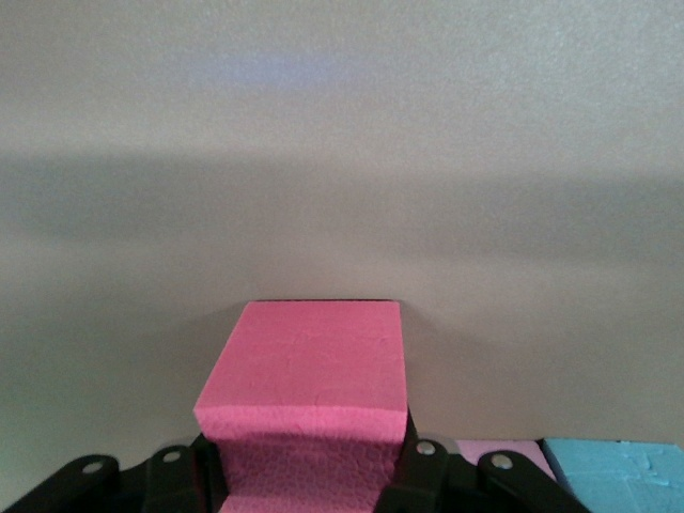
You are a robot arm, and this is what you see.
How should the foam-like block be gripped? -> Gently, to avoid denting it.
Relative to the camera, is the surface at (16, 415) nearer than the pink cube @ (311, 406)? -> no
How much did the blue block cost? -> Can't tell from the photo.
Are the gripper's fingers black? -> Yes, the gripper's fingers are black.
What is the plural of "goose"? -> Geese.
